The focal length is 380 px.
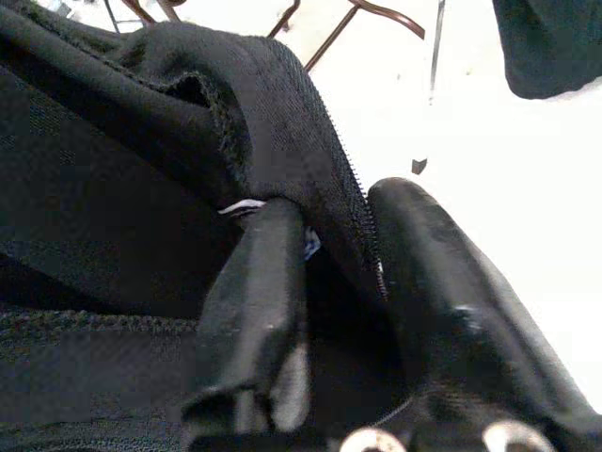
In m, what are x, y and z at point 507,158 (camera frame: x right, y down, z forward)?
(0.433, -0.116, 0.772)

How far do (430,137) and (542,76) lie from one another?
222 millimetres

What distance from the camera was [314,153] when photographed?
0.279 ft

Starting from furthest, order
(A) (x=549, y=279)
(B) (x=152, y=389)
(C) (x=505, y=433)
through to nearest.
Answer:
(A) (x=549, y=279) → (B) (x=152, y=389) → (C) (x=505, y=433)

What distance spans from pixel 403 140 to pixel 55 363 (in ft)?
3.10

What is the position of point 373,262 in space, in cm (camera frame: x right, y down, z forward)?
(1.8, 1.1, 8.9)

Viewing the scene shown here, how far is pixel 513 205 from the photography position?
0.72 m

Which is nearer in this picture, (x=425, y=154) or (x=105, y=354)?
(x=105, y=354)

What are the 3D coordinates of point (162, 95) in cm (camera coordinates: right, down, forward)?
(-3.4, -3.0, 9.5)

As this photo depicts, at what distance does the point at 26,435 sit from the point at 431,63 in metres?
0.81

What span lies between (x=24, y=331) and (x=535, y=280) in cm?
74.5

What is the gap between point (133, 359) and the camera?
8.1 cm

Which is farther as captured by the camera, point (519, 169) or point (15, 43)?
point (519, 169)

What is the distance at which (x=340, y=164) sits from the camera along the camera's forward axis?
3.38 inches

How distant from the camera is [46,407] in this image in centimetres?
7.7

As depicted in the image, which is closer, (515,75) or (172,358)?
(172,358)

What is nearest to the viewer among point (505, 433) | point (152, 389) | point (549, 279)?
point (505, 433)

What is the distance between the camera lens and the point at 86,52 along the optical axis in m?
0.09

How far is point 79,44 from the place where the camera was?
91 millimetres

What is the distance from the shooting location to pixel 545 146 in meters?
0.74

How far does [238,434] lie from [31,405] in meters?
0.05

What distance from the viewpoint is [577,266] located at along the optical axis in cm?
62.4

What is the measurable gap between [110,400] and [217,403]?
3.1 centimetres
